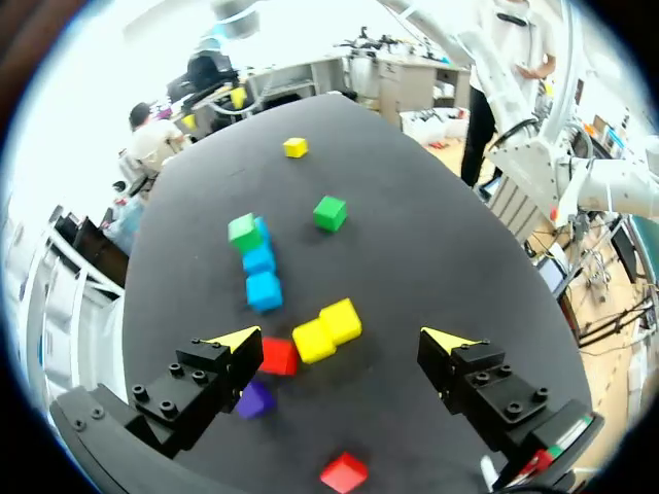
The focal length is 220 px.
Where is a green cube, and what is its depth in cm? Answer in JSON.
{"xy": [331, 213], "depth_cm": 26.7}
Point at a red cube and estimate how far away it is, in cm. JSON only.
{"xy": [280, 354], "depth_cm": 18.2}
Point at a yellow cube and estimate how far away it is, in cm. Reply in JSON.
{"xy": [314, 345], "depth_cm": 18.5}
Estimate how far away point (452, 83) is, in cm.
150.9
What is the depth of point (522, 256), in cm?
23.3
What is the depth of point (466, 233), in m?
0.266
